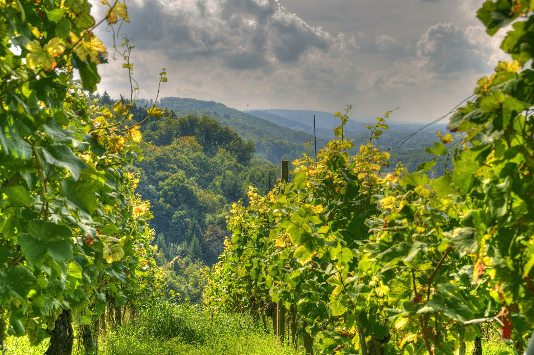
Depth estimate for the vine stem at (435, 272), please. I need it in metres. Use a full sentence.
Answer:
From where the picture was taken, the vine stem at (435, 272) is about 1.25 m away.
